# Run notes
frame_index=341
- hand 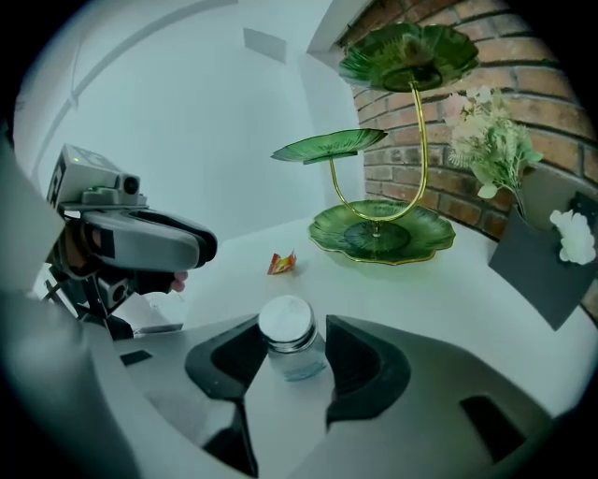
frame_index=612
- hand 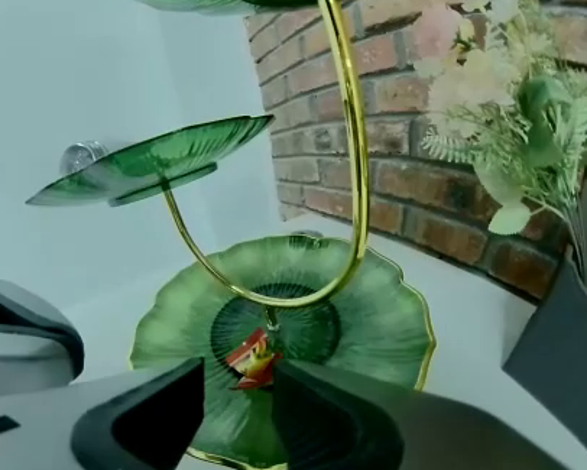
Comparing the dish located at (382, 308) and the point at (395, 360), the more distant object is the dish located at (382, 308).
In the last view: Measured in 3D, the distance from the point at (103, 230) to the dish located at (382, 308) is 610 mm.
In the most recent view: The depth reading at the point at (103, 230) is 423 mm.
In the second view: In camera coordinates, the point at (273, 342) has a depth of 180 mm.
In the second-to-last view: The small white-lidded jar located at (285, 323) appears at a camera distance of 74 mm.
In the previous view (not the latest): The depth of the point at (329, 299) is 169 mm.
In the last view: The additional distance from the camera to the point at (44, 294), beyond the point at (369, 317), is 171 mm.
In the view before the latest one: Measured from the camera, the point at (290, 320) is 76 mm away.
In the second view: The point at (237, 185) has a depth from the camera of 536 mm.
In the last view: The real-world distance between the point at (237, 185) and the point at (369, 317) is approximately 452 mm.
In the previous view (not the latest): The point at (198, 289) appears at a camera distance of 236 mm.
